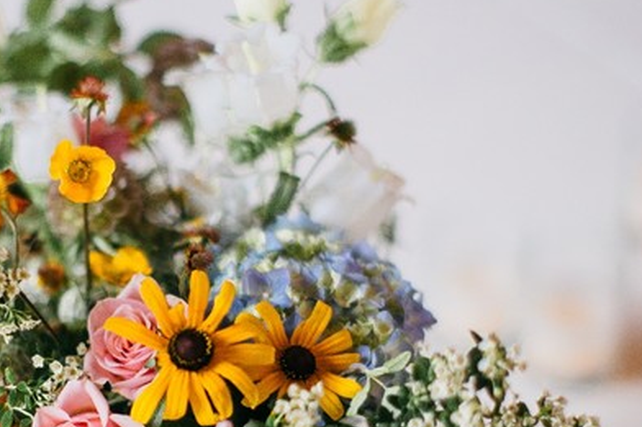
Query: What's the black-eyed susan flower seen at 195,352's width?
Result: 5.9 cm
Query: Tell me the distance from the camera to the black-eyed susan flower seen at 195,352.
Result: 82.0 cm
